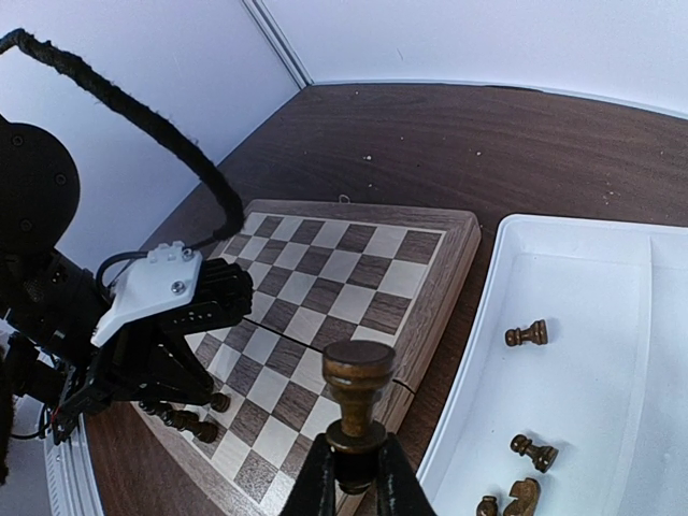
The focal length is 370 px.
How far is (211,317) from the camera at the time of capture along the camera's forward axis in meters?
0.175

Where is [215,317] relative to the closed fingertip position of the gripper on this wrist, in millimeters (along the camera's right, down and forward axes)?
(-70, -23, 84)

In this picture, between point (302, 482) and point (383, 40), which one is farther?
point (383, 40)

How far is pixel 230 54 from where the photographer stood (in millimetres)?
653

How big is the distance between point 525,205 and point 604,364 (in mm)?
152

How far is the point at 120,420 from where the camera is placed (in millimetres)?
349

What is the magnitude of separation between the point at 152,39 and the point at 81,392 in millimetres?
659

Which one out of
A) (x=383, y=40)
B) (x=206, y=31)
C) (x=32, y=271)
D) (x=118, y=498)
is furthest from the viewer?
(x=206, y=31)

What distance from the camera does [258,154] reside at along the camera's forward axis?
23.65 inches

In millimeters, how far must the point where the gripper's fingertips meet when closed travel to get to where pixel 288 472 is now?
152

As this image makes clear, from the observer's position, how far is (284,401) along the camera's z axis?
0.246 metres

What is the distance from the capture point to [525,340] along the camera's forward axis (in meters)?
0.209

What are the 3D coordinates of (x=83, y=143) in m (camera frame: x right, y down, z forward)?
(-0.485, -0.203, 0.521)

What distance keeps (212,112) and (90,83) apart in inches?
26.20

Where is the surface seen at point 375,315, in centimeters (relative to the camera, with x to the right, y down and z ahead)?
(1.9, 4.3, 25.8)

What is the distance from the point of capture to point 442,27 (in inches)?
16.91

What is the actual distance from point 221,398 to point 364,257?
0.164m

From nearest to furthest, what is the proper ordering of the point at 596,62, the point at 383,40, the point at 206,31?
the point at 596,62, the point at 383,40, the point at 206,31

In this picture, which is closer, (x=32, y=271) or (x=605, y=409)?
(x=32, y=271)

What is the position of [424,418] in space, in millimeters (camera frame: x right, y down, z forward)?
(49, 107, 219)

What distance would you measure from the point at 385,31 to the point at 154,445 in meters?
0.642

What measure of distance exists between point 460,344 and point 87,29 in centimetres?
75.3

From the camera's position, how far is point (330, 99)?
2.020ft

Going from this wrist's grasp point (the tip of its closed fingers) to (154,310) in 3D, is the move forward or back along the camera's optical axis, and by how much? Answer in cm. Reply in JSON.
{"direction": "forward", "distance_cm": 7.2}

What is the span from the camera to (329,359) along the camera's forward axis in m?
0.073

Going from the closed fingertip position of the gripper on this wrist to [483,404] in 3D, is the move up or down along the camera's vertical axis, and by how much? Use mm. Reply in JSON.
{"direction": "down", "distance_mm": 38}

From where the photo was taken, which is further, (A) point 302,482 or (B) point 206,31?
(B) point 206,31
